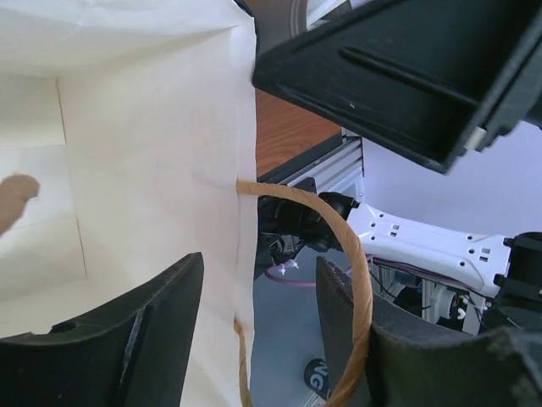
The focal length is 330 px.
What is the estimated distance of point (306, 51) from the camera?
119mm

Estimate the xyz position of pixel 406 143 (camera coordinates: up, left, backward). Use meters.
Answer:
(0.023, -0.048, -0.121)

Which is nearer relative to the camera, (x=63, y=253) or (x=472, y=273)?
(x=63, y=253)

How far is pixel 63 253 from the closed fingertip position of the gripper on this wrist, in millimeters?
290

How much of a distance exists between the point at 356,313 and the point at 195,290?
0.073 meters

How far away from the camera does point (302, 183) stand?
0.626 m

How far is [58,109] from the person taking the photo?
31.2cm

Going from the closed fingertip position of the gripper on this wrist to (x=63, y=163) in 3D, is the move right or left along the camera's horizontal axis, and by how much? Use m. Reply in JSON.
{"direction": "left", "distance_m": 0.204}

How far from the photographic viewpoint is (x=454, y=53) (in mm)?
110

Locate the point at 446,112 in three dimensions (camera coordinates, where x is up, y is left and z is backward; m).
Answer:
(0.033, -0.060, -0.116)

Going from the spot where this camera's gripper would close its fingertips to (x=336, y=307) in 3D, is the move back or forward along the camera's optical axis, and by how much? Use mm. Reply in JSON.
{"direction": "back", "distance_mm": 49}

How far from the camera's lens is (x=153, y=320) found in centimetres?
8.7

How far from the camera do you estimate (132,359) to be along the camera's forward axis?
0.074 metres

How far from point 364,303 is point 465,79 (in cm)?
8.5

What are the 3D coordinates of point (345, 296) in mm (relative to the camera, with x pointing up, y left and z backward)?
(-26, -20, -95)

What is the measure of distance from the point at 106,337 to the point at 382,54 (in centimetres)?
11.7

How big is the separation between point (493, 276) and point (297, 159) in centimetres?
36.1

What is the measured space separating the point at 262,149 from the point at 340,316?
0.466 metres

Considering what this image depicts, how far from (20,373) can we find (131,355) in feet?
0.098

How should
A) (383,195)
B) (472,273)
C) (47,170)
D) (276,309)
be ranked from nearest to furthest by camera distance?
(47,170) < (472,273) < (276,309) < (383,195)

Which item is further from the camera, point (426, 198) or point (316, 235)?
point (426, 198)

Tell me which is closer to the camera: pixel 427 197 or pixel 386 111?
pixel 386 111

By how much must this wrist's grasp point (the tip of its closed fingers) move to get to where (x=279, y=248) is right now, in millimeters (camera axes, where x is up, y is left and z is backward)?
(-52, -13, -446)

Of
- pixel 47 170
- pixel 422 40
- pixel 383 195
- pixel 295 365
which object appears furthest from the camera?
pixel 383 195

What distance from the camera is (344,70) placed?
0.392 ft

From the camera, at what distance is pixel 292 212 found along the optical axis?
1.795ft

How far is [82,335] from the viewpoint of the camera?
6.3 centimetres
